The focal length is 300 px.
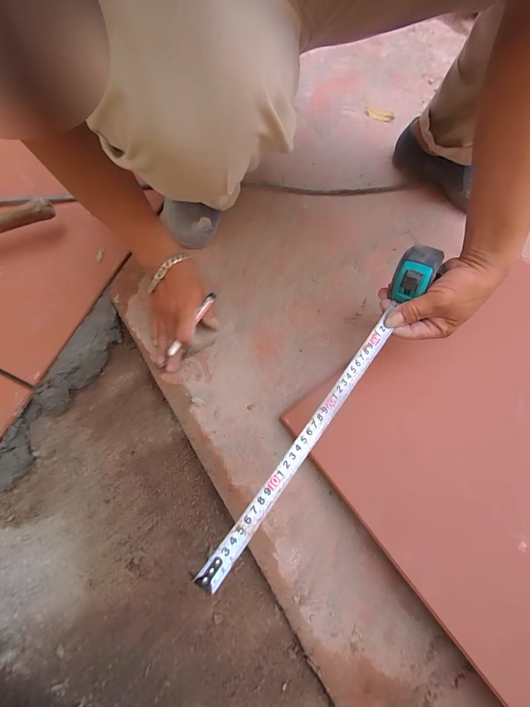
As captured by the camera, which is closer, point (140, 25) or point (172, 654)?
point (140, 25)

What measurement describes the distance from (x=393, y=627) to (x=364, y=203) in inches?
25.37

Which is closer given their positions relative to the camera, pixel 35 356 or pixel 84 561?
pixel 84 561

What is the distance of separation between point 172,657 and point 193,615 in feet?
0.163

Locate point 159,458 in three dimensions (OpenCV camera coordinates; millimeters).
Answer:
(-155, 154, 437)

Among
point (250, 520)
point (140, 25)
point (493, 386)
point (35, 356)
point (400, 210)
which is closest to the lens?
point (140, 25)

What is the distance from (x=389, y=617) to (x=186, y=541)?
27.4cm

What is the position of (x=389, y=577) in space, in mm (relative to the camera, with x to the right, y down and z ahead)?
(160, 286, 382)

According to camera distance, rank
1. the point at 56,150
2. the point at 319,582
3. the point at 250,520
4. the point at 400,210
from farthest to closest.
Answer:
the point at 400,210
the point at 319,582
the point at 56,150
the point at 250,520

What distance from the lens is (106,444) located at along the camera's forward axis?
1.451 feet

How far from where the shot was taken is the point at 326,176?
58.1 centimetres

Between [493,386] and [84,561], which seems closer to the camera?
[84,561]

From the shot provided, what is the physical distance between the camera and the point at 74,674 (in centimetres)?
36.2

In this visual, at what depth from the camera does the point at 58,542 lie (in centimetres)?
40.0

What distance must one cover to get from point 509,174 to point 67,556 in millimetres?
676

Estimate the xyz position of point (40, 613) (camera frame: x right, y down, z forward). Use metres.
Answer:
(-0.283, 0.329, 0.377)

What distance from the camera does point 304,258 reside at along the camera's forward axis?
51.6 cm

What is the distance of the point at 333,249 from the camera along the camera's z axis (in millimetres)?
526

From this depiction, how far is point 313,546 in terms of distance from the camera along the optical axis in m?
0.388

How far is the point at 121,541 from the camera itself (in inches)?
15.94

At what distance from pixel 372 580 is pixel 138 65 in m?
0.535

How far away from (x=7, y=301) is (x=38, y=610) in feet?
1.492

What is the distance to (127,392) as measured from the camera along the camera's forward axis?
1.535ft
